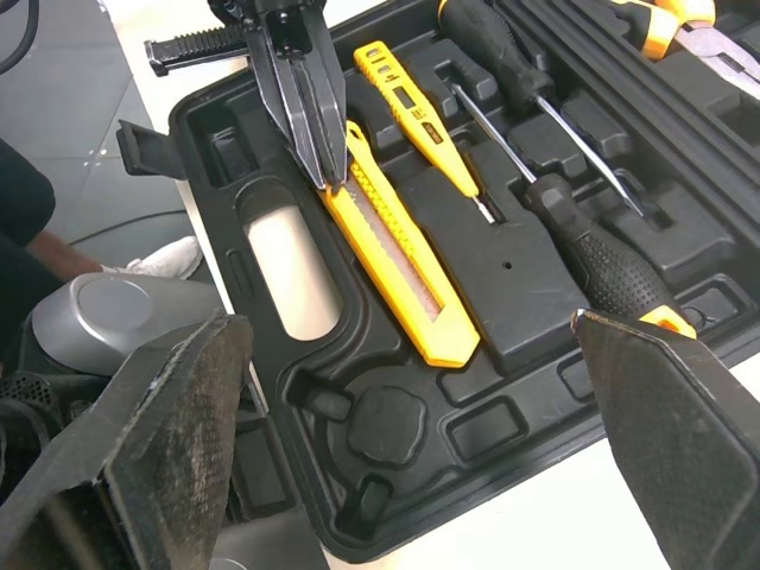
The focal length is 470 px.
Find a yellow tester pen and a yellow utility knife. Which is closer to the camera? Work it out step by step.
Yellow tester pen: pixel (416, 101), depth: about 22.5 cm
Yellow utility knife: pixel (404, 268), depth: about 19.0 cm
Comparison: 19.0 < 22.5
Answer: yellow utility knife
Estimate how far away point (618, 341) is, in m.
0.08
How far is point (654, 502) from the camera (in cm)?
7.3
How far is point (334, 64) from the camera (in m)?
0.20
